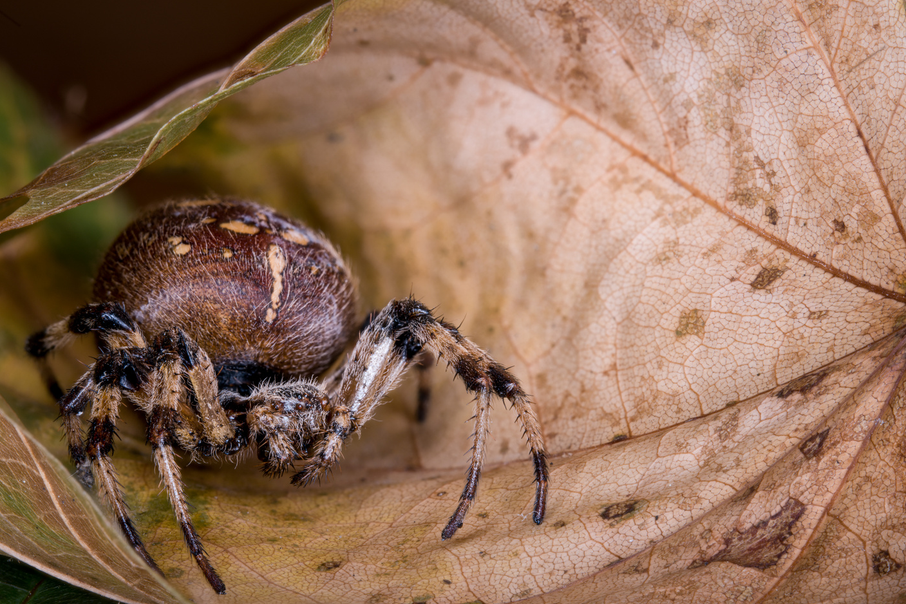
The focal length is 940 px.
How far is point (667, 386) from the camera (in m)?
0.039
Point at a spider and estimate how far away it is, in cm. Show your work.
Position in the image: (246, 357)
Edges: (30, 336), (522, 390)
Apparent size = √((522 − 30)² + (390 − 336)²) = 495 px
Actual size ≈ 2.3 cm
Distance = focal length × actual size / apparent size = 940 × 2.3 / 495 = 4.4 cm
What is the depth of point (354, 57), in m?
0.047
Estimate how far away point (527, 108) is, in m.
0.044
